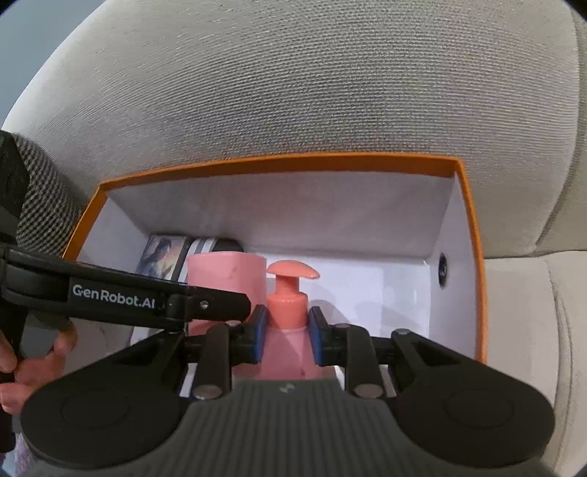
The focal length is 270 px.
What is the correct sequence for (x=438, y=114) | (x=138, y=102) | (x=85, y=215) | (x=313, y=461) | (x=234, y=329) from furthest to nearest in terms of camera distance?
(x=85, y=215) → (x=138, y=102) → (x=438, y=114) → (x=234, y=329) → (x=313, y=461)

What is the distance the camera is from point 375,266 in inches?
8.50

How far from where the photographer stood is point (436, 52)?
0.330 ft

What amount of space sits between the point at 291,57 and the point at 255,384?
152mm

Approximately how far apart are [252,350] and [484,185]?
174 mm

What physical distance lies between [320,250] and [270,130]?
0.365 feet

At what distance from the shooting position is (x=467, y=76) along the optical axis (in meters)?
0.103

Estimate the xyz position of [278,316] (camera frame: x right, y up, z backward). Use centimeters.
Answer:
(-0.8, -3.1, -12.8)

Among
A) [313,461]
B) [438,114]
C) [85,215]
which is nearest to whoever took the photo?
[313,461]

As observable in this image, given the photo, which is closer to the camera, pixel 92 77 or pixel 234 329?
pixel 234 329

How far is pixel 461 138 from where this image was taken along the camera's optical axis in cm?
13.3

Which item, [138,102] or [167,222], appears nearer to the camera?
[138,102]

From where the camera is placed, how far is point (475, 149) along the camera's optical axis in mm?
134

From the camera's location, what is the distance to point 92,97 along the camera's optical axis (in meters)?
0.157

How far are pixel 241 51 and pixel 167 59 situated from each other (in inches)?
2.14

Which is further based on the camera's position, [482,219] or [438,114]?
[482,219]

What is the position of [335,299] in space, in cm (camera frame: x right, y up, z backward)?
(3.2, -3.8, -21.4)

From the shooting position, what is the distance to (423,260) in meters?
0.208

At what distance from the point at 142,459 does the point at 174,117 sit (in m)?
0.193

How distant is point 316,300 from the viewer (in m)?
0.218

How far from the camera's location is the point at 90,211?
0.663ft

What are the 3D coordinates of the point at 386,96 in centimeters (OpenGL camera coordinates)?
(5.1, 8.7, -13.0)

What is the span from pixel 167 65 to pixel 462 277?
0.725 ft
